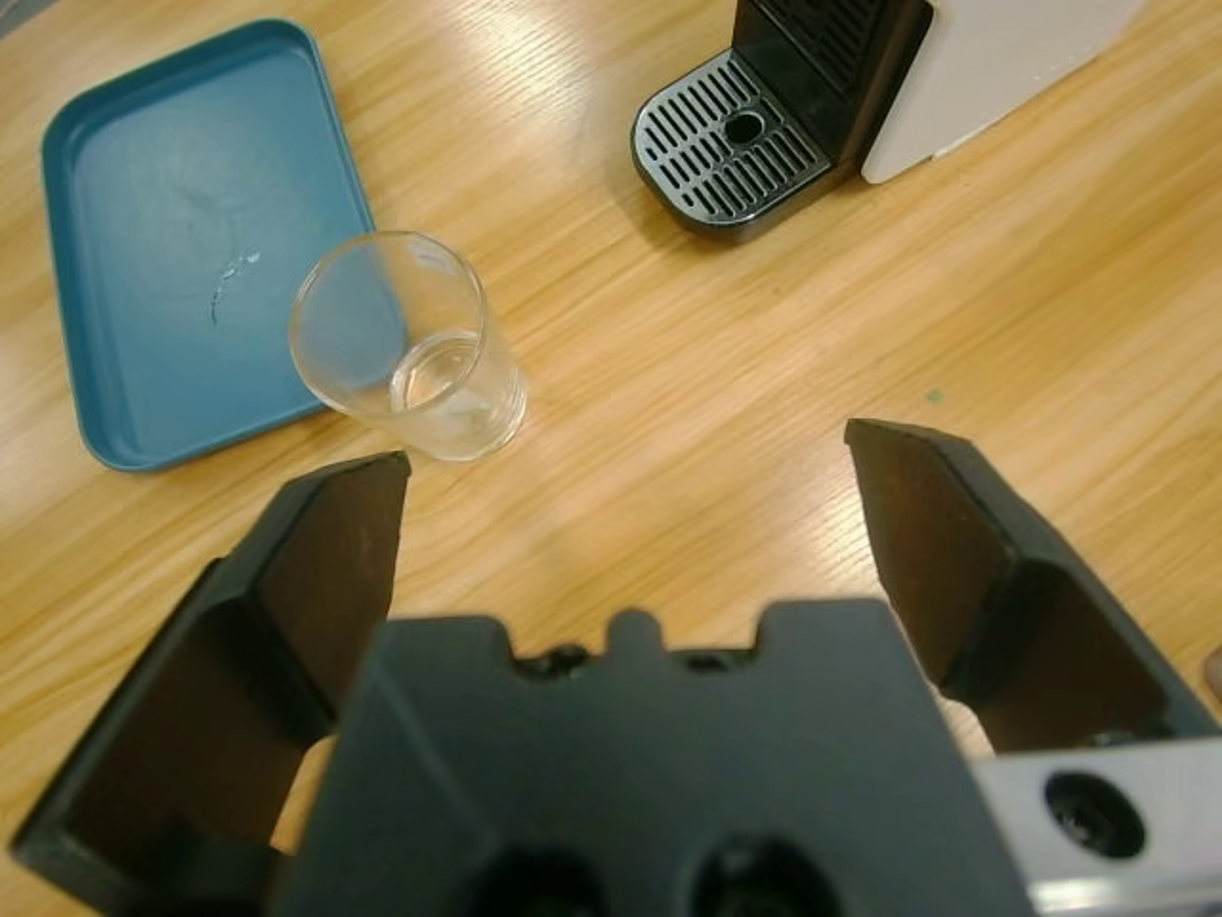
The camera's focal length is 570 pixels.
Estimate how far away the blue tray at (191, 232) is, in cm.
30.3
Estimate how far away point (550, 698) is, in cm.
5.0
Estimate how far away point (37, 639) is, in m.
0.273
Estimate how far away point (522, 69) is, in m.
0.315
